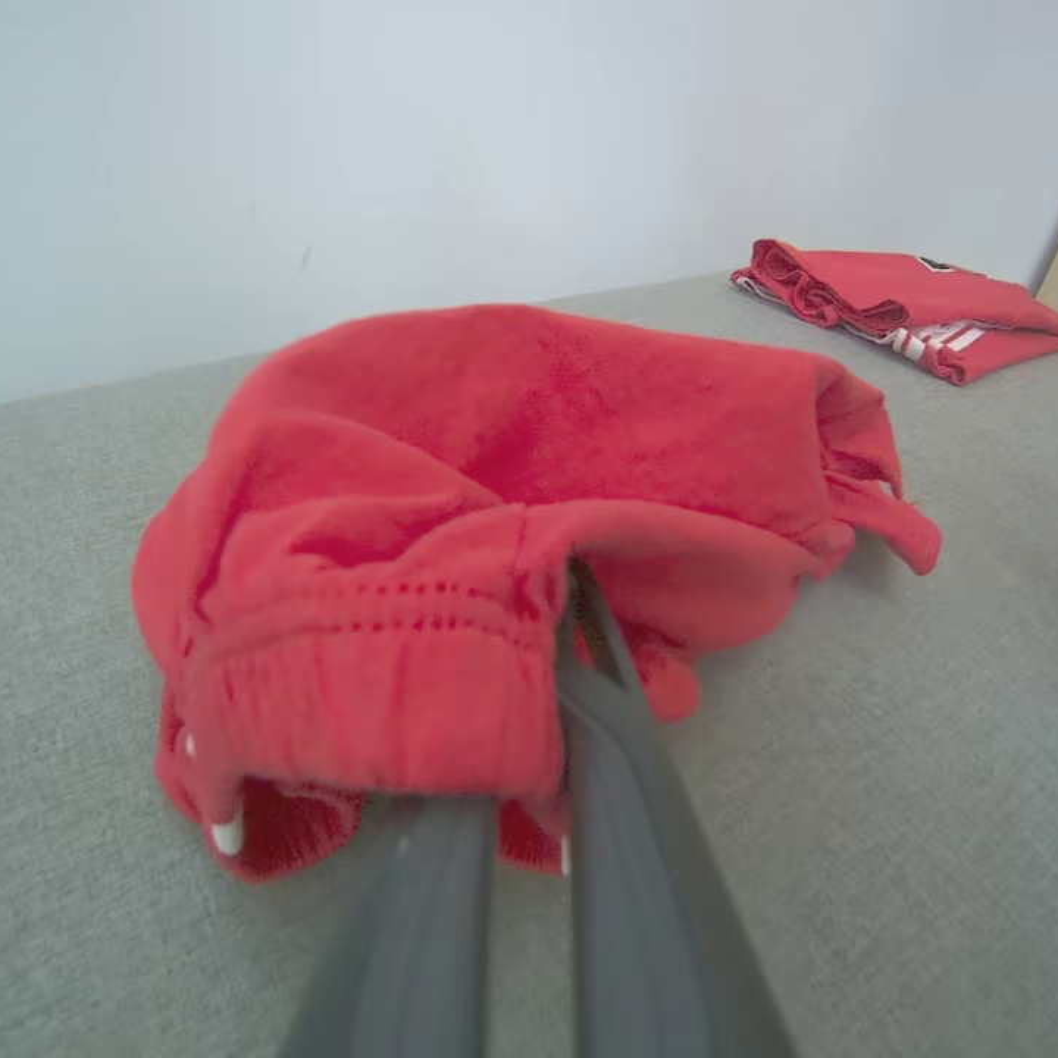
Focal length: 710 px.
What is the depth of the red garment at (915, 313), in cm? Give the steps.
Physical size ≈ 20.2 cm
Opposite edges: (749, 264), (1048, 352)
Size in the image = √((1048 - 749)² + (352 - 264)²) = 312 px
Distance from the camera = focal length × physical size / size in the image = 710 × 20.2 / 312 = 46.0 cm
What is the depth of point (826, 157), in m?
0.77
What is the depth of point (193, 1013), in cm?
14.4
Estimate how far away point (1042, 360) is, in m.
0.45
